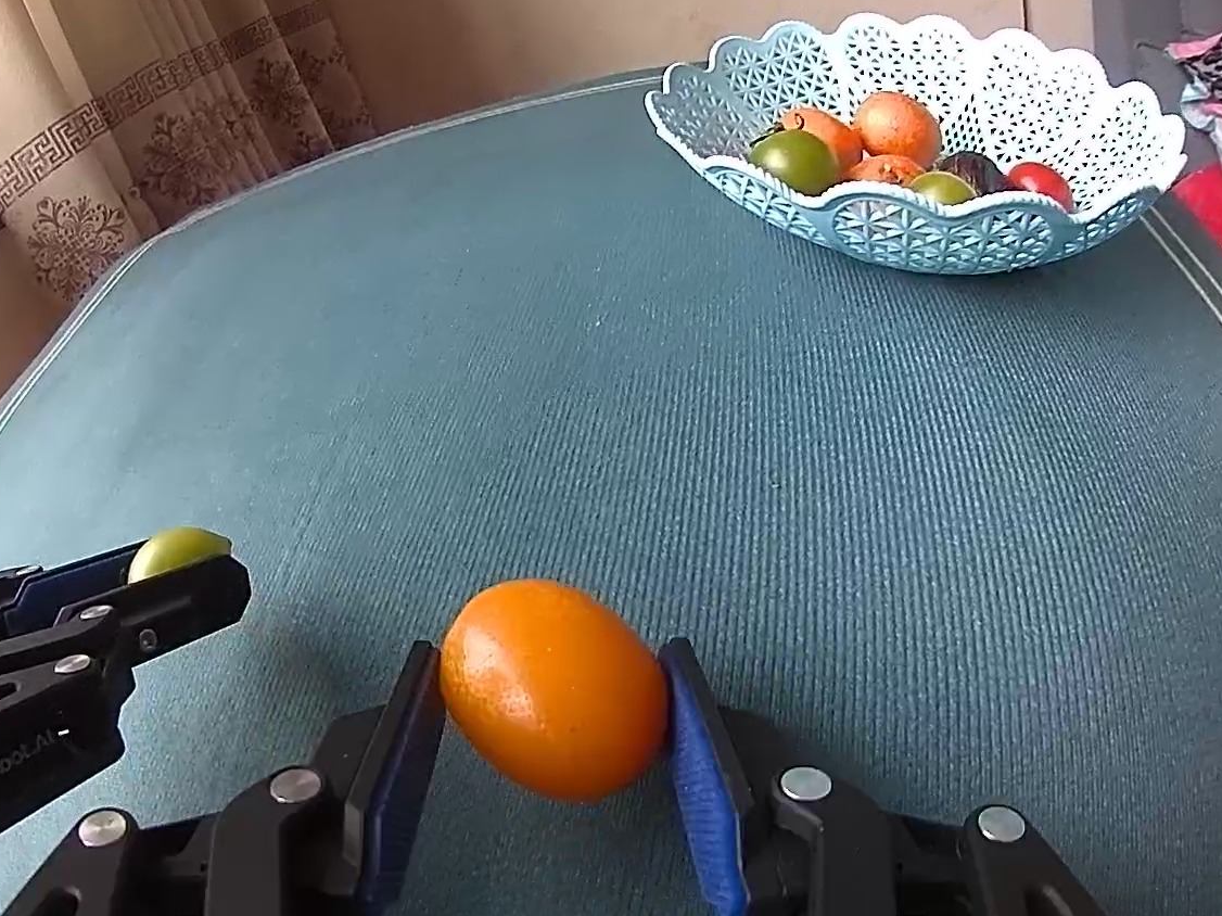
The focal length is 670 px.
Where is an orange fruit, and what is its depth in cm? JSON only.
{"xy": [554, 689], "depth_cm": 10.1}
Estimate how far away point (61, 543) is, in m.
0.25
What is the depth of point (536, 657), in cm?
10.4
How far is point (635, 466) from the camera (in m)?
0.19
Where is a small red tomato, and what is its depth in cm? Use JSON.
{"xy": [1042, 179], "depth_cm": 17.9}
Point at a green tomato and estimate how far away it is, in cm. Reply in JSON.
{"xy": [179, 547], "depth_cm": 15.7}
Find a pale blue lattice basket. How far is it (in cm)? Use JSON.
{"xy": [1005, 97], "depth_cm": 22.5}
